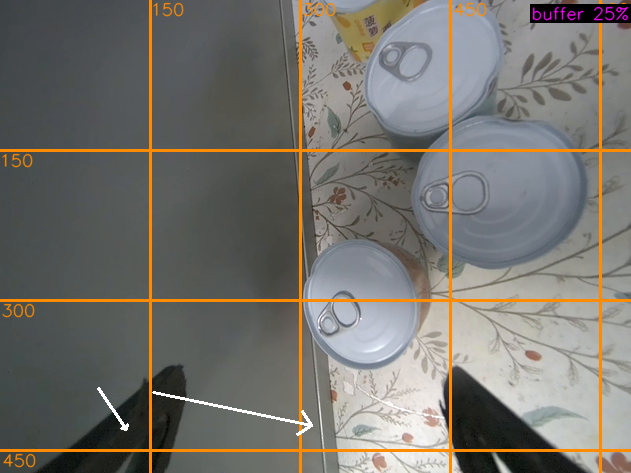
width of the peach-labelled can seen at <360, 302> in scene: 3 inches
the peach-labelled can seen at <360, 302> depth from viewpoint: 7 inches
